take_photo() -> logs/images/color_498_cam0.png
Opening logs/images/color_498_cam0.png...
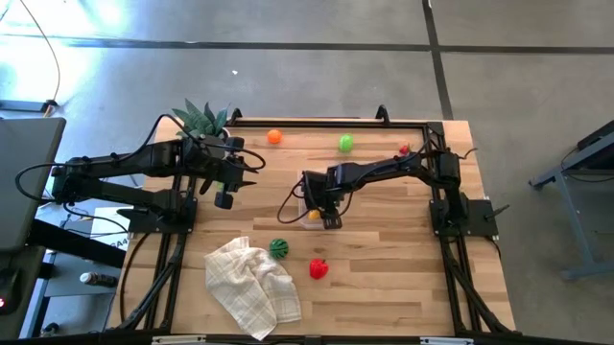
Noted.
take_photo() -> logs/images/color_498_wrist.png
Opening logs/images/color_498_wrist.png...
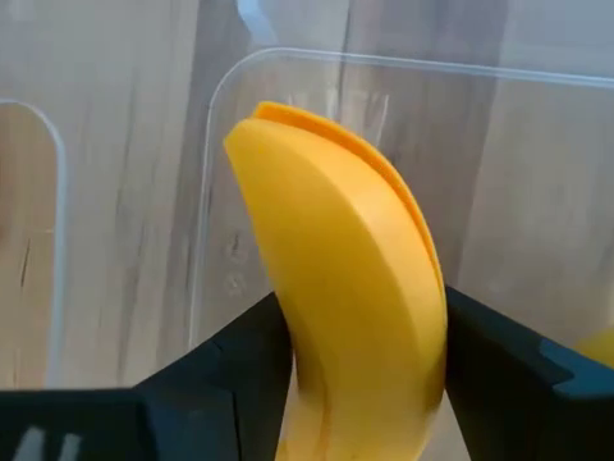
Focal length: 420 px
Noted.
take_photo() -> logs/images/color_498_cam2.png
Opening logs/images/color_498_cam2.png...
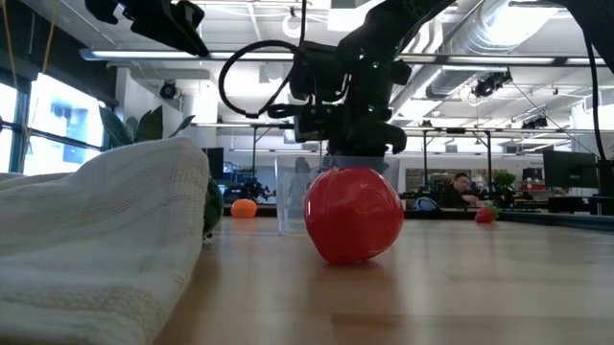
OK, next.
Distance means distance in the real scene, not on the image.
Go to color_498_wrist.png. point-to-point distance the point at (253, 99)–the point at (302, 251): 6 cm.
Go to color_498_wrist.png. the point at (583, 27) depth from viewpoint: 11 cm.
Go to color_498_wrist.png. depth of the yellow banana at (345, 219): 8 cm.
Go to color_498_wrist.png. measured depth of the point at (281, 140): 8 cm.
